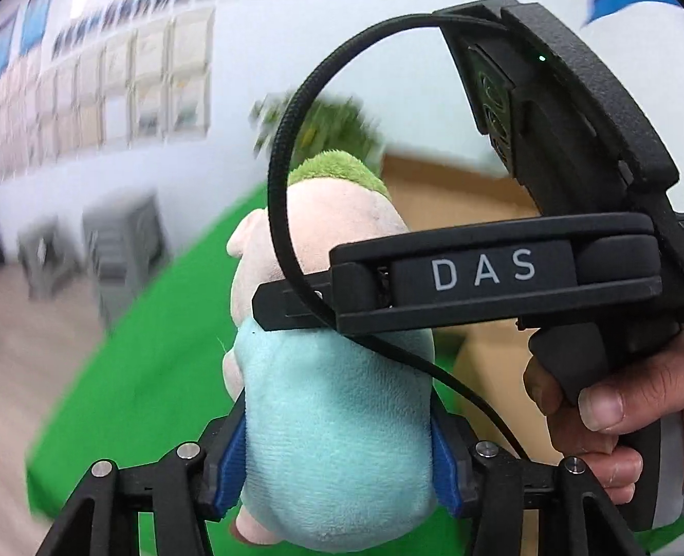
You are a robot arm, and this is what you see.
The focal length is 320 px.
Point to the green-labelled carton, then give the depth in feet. Not in the image.
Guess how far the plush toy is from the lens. 0.3 ft.
